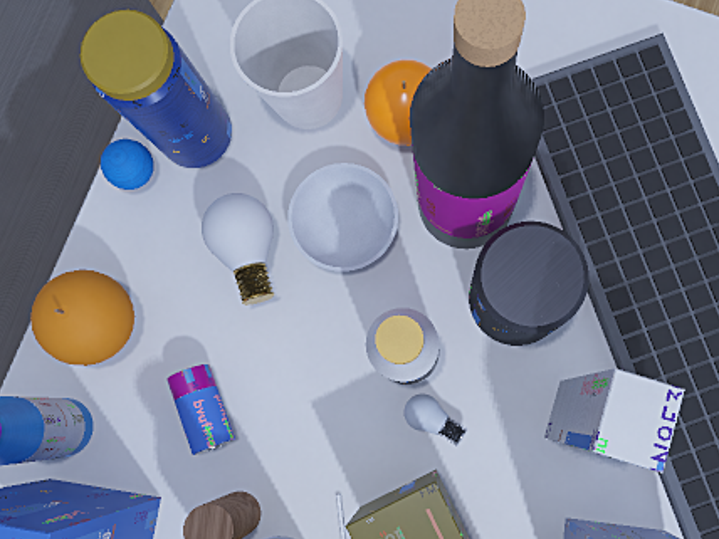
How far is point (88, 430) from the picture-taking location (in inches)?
24.20

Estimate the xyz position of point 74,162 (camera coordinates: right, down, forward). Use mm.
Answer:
(-390, -147, 1118)

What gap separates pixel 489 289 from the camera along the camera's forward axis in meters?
0.50

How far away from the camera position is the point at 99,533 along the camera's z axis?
1.651 feet

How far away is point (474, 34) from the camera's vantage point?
329 millimetres

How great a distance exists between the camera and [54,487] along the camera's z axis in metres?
0.58

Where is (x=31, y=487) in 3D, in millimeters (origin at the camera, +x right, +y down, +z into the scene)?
(-232, 155, 568)

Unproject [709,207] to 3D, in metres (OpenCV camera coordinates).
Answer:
(0.269, -0.048, 0.587)

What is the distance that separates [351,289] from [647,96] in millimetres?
278

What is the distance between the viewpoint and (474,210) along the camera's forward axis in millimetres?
499

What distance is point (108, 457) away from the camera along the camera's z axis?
618 millimetres

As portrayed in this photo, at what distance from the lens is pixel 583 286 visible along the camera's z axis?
495 mm

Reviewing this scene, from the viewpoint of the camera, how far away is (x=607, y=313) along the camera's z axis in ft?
1.92
